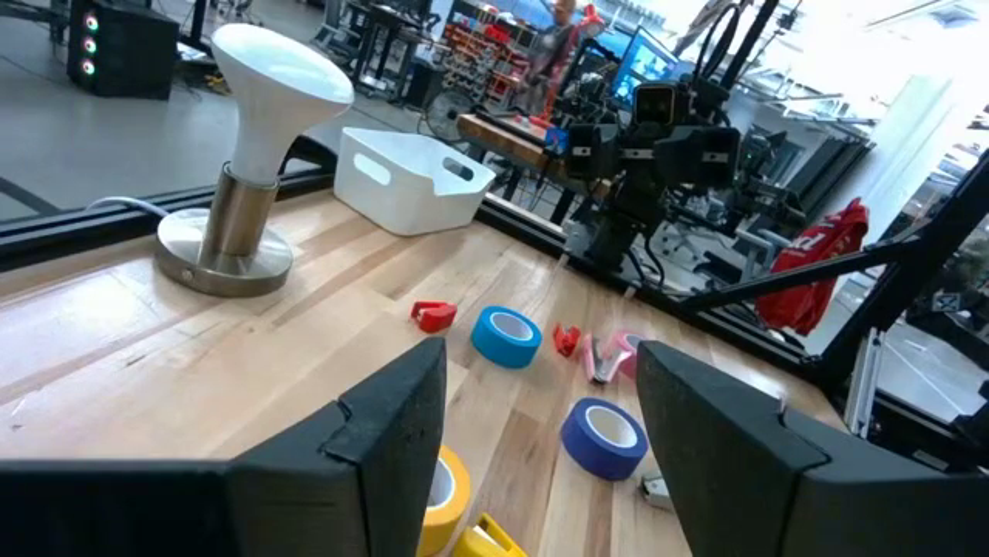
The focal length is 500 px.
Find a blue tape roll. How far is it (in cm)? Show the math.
Location: (603, 433)
Endpoints: (567, 416), (638, 461)
Apparent span = sqrt((638 - 567)^2 + (461 - 416)^2) = 84 px
Physical span ≈ 6.0 cm
Distance = focal length * physical span / apparent span = 500 * 6.0 / 84 = 35.7 cm
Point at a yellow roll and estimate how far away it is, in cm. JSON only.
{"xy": [452, 478], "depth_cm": 28.0}
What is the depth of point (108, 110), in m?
3.004
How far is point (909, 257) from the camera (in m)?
0.652
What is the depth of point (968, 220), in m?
0.619
